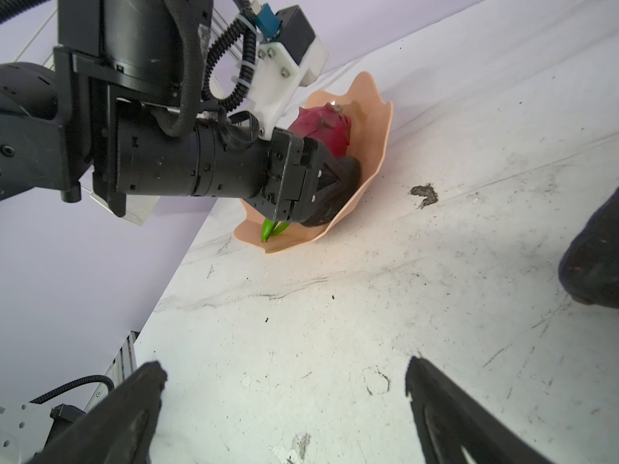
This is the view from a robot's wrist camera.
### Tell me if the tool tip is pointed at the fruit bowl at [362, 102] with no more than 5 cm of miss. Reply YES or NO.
NO

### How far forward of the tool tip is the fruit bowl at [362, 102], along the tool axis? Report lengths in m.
about 0.306 m

